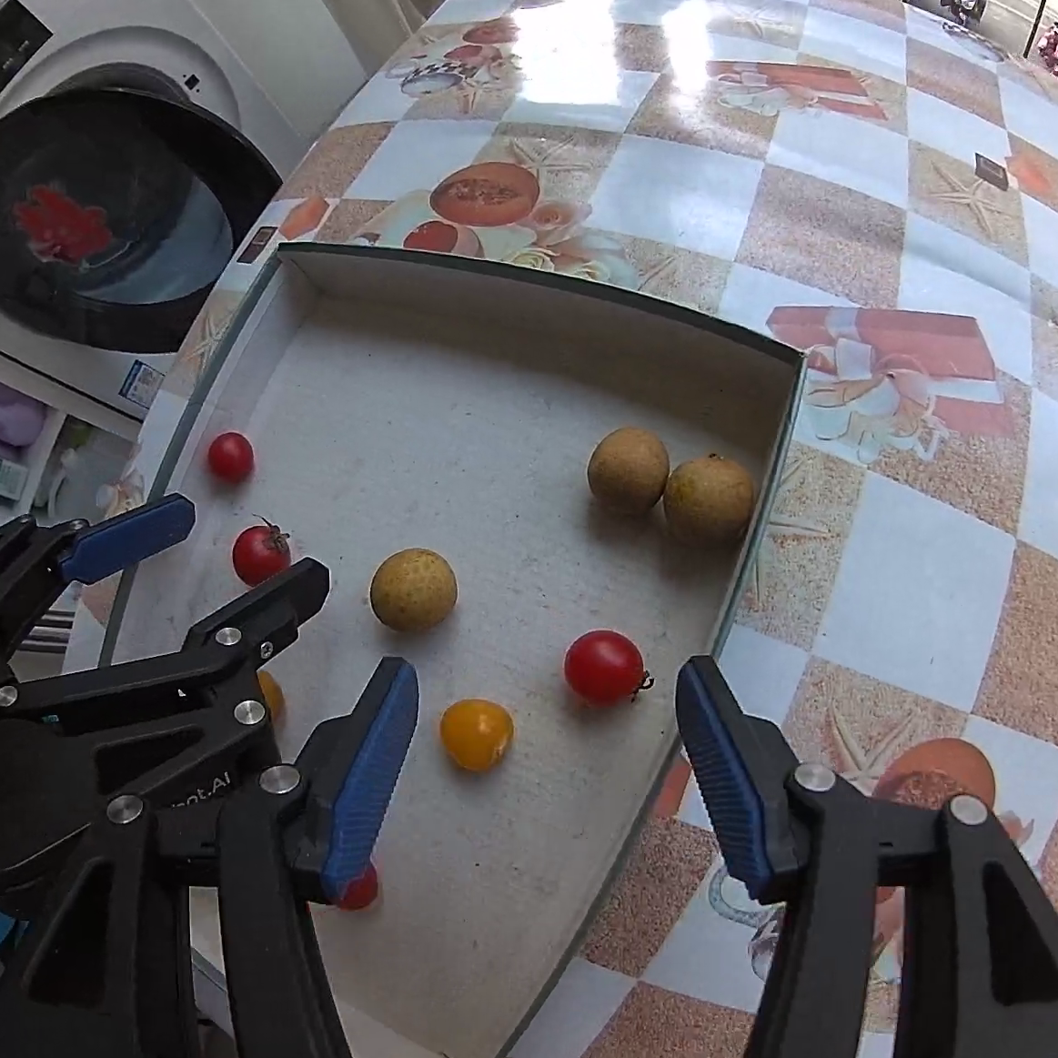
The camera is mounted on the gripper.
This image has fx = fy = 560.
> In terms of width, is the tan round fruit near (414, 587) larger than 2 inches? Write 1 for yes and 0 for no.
0
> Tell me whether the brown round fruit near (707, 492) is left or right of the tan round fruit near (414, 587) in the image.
Right
